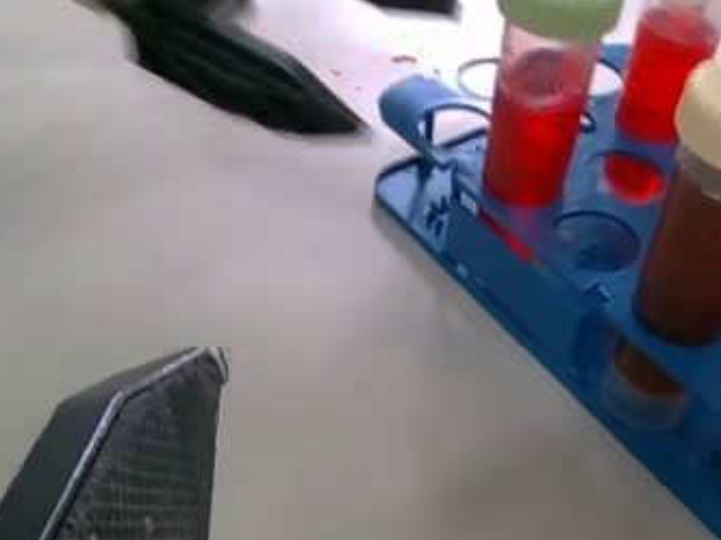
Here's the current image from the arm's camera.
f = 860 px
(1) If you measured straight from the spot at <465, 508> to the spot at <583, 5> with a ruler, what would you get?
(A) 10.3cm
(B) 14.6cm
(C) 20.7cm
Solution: B
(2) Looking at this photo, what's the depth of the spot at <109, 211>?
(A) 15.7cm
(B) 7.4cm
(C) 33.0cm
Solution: C
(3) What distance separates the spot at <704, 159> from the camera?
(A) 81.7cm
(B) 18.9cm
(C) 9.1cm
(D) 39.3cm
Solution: B
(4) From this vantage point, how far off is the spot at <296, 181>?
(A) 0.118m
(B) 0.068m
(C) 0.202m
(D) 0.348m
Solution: D
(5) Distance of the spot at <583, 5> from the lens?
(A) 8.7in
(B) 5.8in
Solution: A
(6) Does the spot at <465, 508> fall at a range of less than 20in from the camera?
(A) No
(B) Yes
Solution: B
